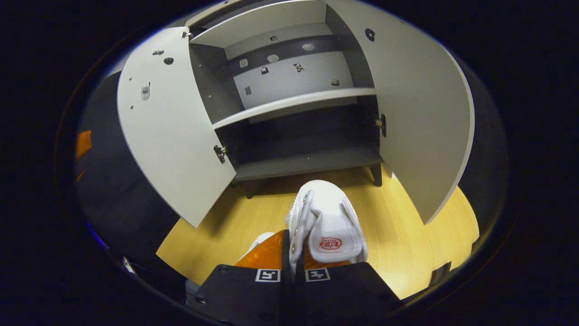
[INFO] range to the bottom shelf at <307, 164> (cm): 41.6
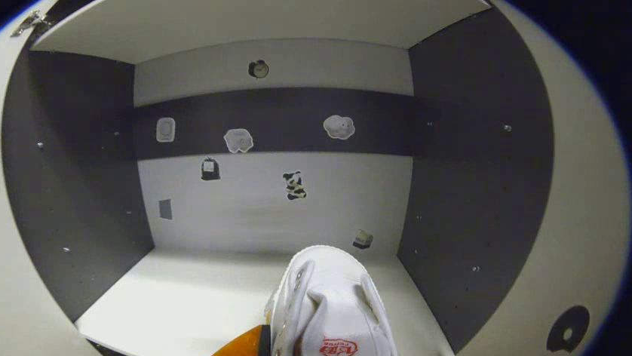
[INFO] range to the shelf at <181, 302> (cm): 25.2
